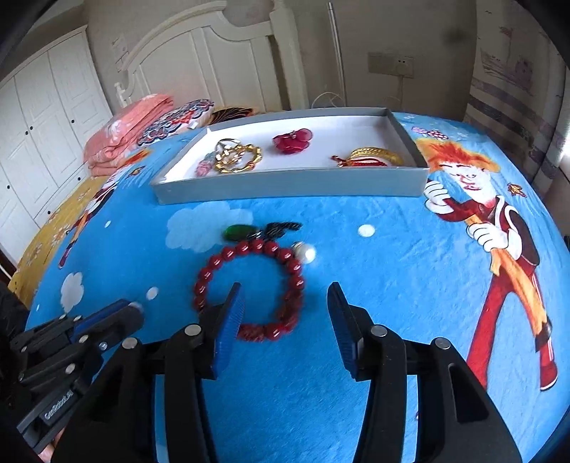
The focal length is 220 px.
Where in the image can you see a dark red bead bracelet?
[249,285]

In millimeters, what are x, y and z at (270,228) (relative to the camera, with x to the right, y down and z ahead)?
(-13, -5, 171)

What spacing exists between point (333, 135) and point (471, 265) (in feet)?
0.738

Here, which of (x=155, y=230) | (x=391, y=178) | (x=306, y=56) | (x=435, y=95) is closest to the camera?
(x=391, y=178)

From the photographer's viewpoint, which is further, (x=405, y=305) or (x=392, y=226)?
(x=392, y=226)

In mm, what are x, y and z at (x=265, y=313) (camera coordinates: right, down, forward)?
(-13, 49, 131)

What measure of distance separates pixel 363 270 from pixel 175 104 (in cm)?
140.3

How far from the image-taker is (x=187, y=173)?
26.8 cm

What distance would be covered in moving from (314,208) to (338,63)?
2.347ft

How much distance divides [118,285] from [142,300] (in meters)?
0.048

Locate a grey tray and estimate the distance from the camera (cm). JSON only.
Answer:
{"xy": [285, 185], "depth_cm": 19.0}

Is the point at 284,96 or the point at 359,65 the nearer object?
the point at 359,65

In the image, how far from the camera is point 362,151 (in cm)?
21.1

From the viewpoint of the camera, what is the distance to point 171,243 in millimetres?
189

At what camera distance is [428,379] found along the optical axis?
5.3 cm

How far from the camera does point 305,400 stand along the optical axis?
0.093 meters

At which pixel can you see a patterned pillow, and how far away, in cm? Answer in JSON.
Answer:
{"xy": [178, 120], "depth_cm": 65.5}

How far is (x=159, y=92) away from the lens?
3.245 ft

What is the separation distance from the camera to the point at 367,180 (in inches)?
6.71

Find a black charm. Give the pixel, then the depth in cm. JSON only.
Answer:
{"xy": [281, 228], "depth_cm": 17.1}

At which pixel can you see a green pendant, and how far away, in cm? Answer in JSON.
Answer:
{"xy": [238, 232], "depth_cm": 17.5}

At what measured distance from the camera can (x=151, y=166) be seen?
33.2 cm
